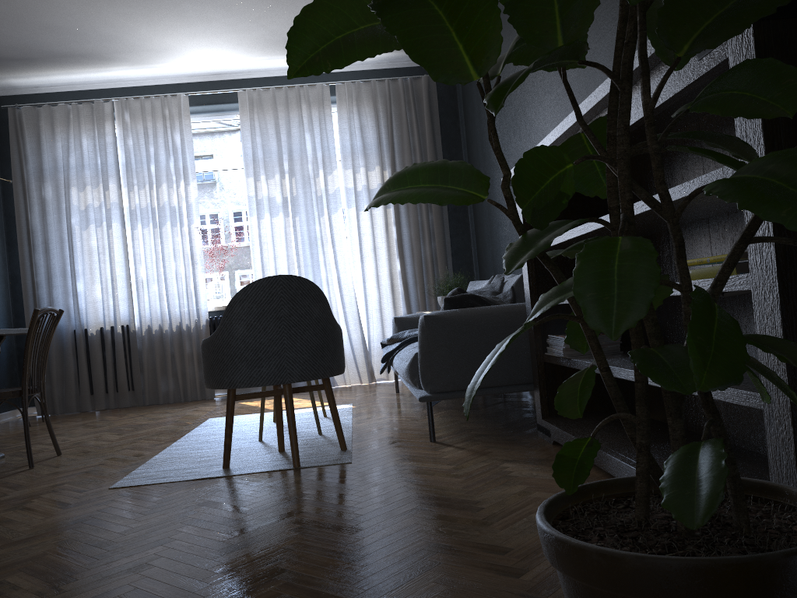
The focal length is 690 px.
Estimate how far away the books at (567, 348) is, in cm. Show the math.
Endpoints: (546, 346), (619, 349)
Physical size ≈ 29.9 cm
Apparent size = √((619 − 546)² + (349 − 346)²) = 73 px
Depth = focal length × physical size / apparent size = 690 × 29.9 / 73 = 282.6 cm
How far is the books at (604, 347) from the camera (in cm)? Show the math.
Endpoints: (547, 346), (620, 347)
Physical size ≈ 29.6 cm
Apparent size = √((620 − 547)² + (347 − 346)²) = 73 px
Depth = focal length × physical size / apparent size = 690 × 29.6 / 73 = 279.8 cm
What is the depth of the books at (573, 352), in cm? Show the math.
Endpoints: (546, 350), (620, 351)
Physical size ≈ 30.0 cm
Apparent size = √((620 − 546)² + (351 − 350)²) = 74 px
Depth = focal length × physical size / apparent size = 690 × 30.0 / 74 = 279.7 cm
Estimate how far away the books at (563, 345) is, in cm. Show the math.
Endpoints: (547, 344), (619, 346)
Physical size ≈ 29.0 cm
Apparent size = √((619 − 547)² + (346 − 344)²) = 72 px
Depth = focal length × physical size / apparent size = 690 × 29.0 / 72 = 277.9 cm
